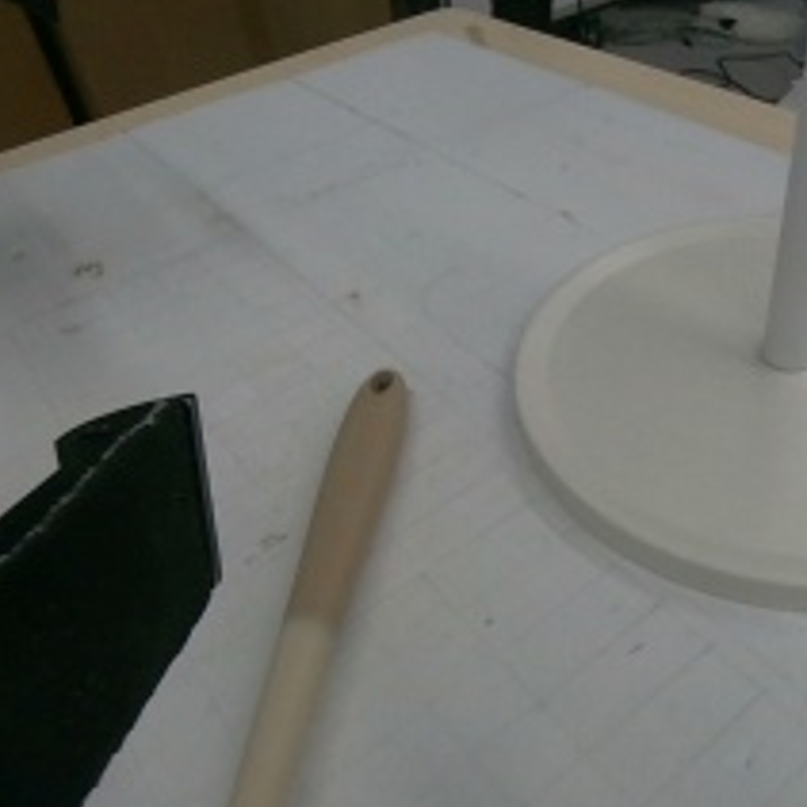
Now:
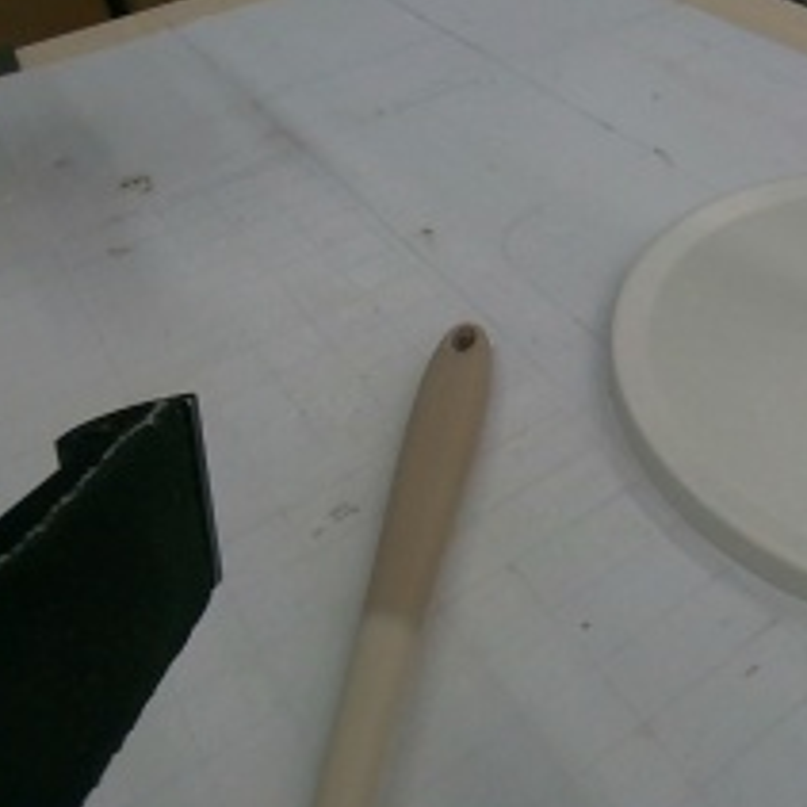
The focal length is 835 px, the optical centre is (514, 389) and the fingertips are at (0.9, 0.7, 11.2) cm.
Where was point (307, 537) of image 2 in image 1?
[240, 564]
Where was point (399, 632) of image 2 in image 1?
[317, 636]
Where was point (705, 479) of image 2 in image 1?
[594, 487]
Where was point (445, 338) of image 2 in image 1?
[365, 383]
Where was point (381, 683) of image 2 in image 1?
[300, 681]
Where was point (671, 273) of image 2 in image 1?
[569, 315]
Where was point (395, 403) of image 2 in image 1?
[320, 443]
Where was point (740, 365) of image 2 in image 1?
[628, 388]
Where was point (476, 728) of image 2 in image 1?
[388, 716]
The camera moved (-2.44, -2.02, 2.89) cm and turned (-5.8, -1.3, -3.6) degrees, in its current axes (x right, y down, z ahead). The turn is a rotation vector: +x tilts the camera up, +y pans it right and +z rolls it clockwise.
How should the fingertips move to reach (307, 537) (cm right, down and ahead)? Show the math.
In image 1: (240, 564)
Lens distortion: small
Corrected for the turn = (240, 564) rotated by (5.8, 1.3, 3.6) degrees = (257, 460)
Parallax in y = 460 - 537 = -77 px
Pixels from centre = 460 - 389 = 71 px
Depth = (focal length * move down - pixels from centre * move ahead) / parallax = (835 * (-2.02) - 71 * 2.89) / (-77) = (-1686.7 - 205.19) / (-77) = -1891.89 / (-77) = 24.6 cm
Right of the camera = (x - centre x) * depth / focal length = (307 - 514) * 24.6 / 835 = -6.1 cm
Down from the camera = (y - centre y) * depth / focal length = (537 - 389) * 24.6 / 835 = 4.4 cm
From the fingertips = (right, down, depth) - fingertips = (-6.1, 4.4, 24.6) - (0.9, 0.7, 11.2) = (-7.0, 3.7, 13.4) cm
If I closed now, would that point be between the fingertips? no
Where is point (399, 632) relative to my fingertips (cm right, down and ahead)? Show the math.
In image 1: (317, 636)
Lens distortion: small
Corrected for the turn = (317, 636) rotated by (5.8, 1.3, 3.6) degrees = (329, 534)
Parallax in y = 534 - 632 = -98 px
Pixels from centre = 534 - 389 = 145 px
Depth = (focal length * move down - pixels from centre * move ahead) / parallax = (835 * (-2.02) - 145 * 2.89) / (-98) = (-1686.7 - 419.05) / (-98) = -2105.75 / (-98) = 21.5 cm
Right of the camera = (x - centre x) * depth / focal length = (399 - 514) * 21.5 / 835 = -3.0 cm
Down from the camera = (y - centre y) * depth / focal length = (632 - 389) * 21.5 / 835 = 6.3 cm
From the fingertips = (right, down, depth) - fingertips = (-3.0, 6.3, 21.5) - (0.9, 0.7, 11.2) = (-3.9, 5.6, 10.3) cm
If I closed now, would that point be between the fingertips? no
